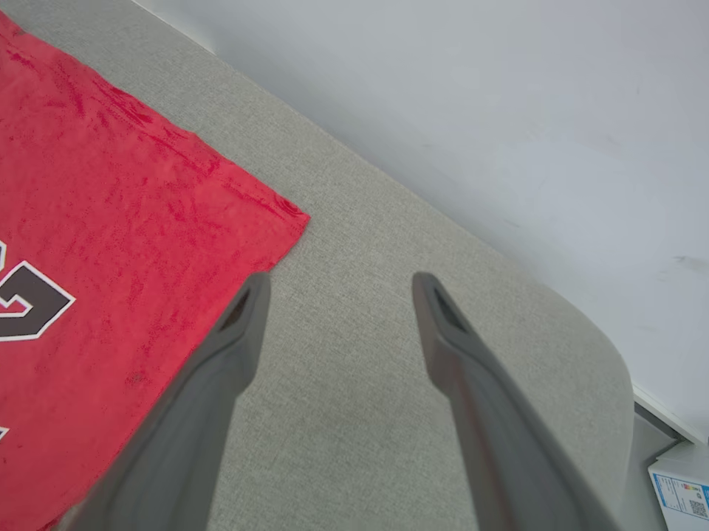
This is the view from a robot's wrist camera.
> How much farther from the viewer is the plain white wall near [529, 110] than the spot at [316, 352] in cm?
12.7
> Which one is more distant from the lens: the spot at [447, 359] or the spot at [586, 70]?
spot at [586, 70]
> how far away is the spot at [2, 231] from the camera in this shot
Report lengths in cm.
22.7
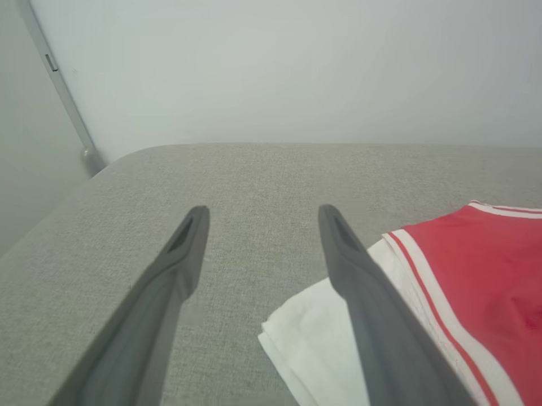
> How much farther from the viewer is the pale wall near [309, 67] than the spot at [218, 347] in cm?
35.1
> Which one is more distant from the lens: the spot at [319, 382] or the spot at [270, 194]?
spot at [270, 194]
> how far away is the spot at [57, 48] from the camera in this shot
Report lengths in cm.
57.9
